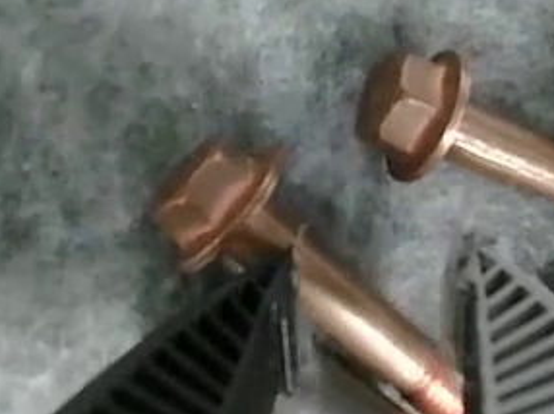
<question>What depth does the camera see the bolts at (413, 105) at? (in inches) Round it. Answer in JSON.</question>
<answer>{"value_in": 5}</answer>
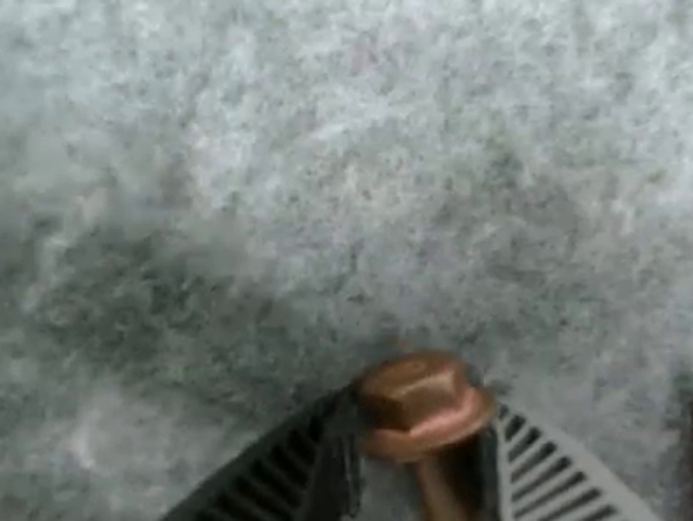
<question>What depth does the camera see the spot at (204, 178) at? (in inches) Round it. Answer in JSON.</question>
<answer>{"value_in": 4}</answer>
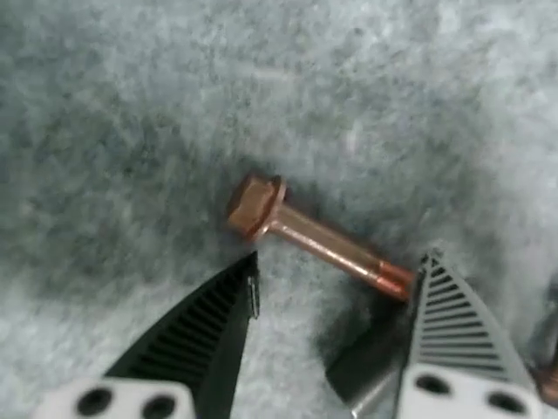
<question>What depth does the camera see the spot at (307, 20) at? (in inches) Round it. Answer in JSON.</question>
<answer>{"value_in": 4}</answer>
